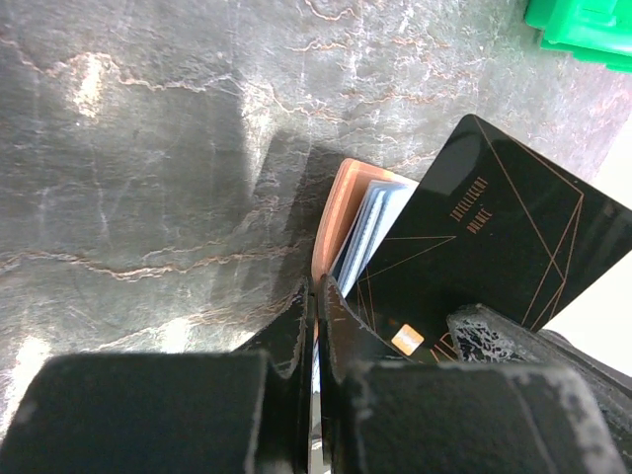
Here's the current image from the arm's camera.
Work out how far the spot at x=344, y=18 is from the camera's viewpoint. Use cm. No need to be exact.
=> ~13 cm
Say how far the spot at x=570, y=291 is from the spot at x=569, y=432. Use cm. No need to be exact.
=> ~9 cm
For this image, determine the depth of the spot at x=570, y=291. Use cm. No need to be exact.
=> ~11 cm
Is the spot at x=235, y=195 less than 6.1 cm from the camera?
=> no
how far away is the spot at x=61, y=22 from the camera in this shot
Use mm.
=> ~82 mm
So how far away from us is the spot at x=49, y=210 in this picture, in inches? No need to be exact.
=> ~4 in
